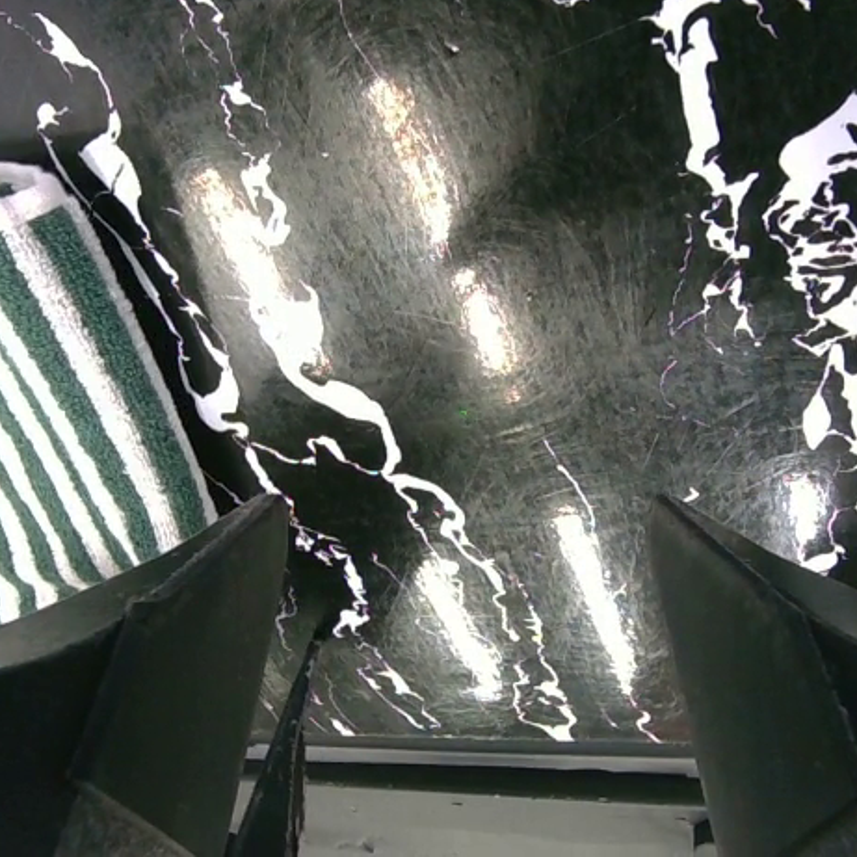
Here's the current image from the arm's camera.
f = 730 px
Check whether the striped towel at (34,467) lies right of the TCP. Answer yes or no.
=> No
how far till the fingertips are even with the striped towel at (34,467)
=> Approximately 6.2 centimeters.
